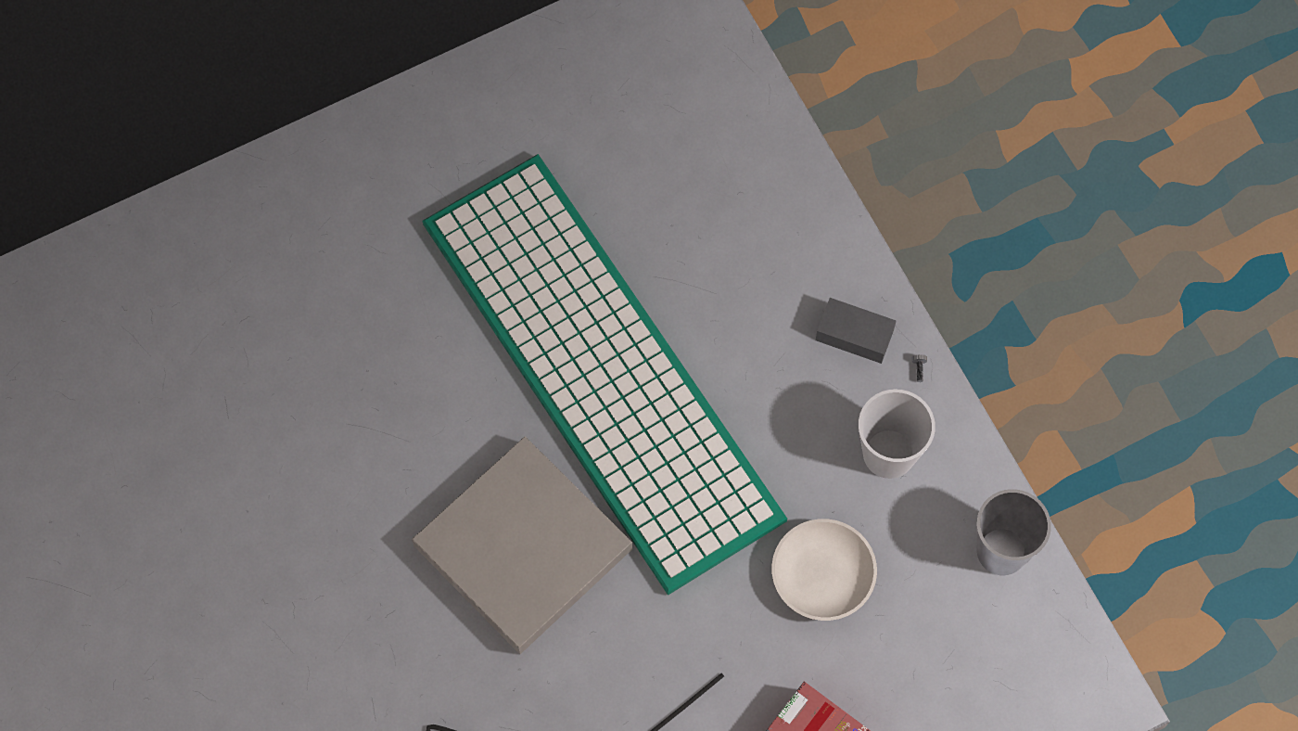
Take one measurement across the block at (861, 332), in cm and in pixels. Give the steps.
Real size ≈ 6.6 cm
Endpoints: (821, 318), (888, 342)
Apparent size = √((888 − 821)² + (342 − 318)²) = 71 px
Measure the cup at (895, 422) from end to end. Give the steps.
Real size ≈ 7.7 cm
Endpoints: (890, 390), (904, 473)
Apparent size = √((904 − 890)² + (473 − 390)²) = 84 px
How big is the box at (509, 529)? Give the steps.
Real size ≈ 14.5 cm
Endpoints: (468, 487), (577, 600)
Apparent size = √((577 − 468)² + (600 − 487)²) = 157 px
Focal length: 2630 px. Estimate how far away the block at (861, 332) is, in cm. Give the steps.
Distance = focal length × real size / apparent size = 2630 × 6.6 / 71 = 244.5 cm
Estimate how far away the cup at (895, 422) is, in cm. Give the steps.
Distance = focal length × real size / apparent size = 2630 × 7.7 / 84 = 241.1 cm
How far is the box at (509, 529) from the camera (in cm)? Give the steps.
Distance = focal length × real size / apparent size = 2630 × 14.5 / 157 = 242.9 cm
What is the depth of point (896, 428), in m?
2.435
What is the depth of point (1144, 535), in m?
3.139
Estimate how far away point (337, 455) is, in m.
2.438
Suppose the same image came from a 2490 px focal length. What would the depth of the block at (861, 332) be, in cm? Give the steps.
Distance = focal length × real size / apparent size = 2490 × 6.6 / 71 = 231.5 cm
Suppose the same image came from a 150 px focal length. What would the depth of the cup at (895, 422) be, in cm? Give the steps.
Distance = focal length × real size / apparent size = 150 × 7.7 / 84 = 13.8 cm
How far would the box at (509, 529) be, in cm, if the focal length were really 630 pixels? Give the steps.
Distance = focal length × real size / apparent size = 630 × 14.5 / 157 = 58.2 cm
